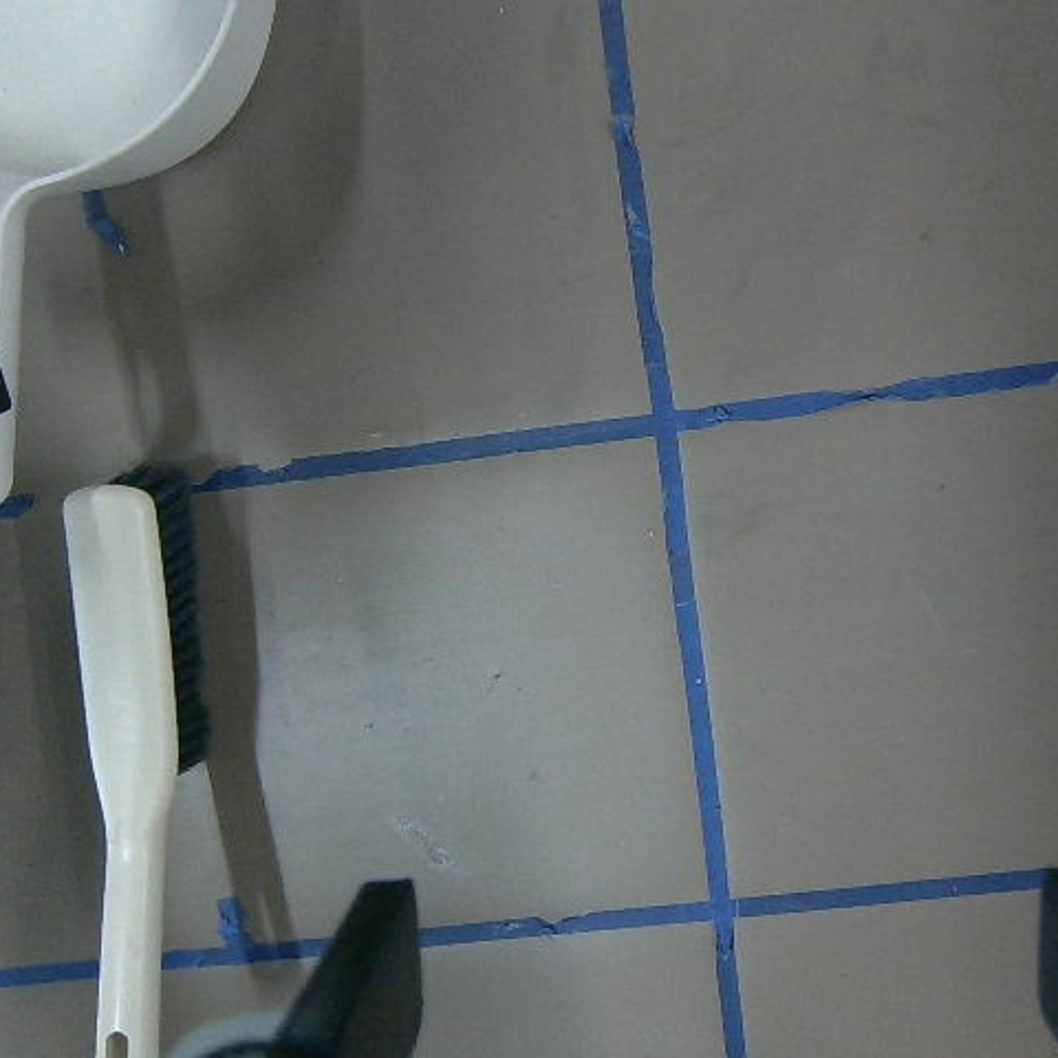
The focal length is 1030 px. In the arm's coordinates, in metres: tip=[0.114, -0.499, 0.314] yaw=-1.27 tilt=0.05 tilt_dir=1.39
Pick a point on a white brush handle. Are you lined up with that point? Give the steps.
White brush handle: at (109, 519)
Spot straight below the gripper: (706, 593)
Error right in the image ≈ -0.248 m
Error up in the image ≈ 0.044 m
Image right, in the arm's axes = (cos(yaw), sin(yaw)) = (cos(-1.27), sin(-1.27)) = (0.296, -0.955)
Image up, in the arm's axes = (-sin(yaw), cos(yaw)) = (0.955, 0.296)
Move = error right * image right + error up * image up = -0.248 * (0.296, -0.955) + 0.044 * (0.955, 0.296) = (-0.031, 0.250) m
Target = tip + move = (0.114, -0.499) + (-0.031, 0.250) = (0.083, -0.249) m
Length of the move = sqrt((-0.031)^2 + 0.250^2) = 0.252 m
Lined up (within 0.02 m)? 0.252 >= 0.02, so no
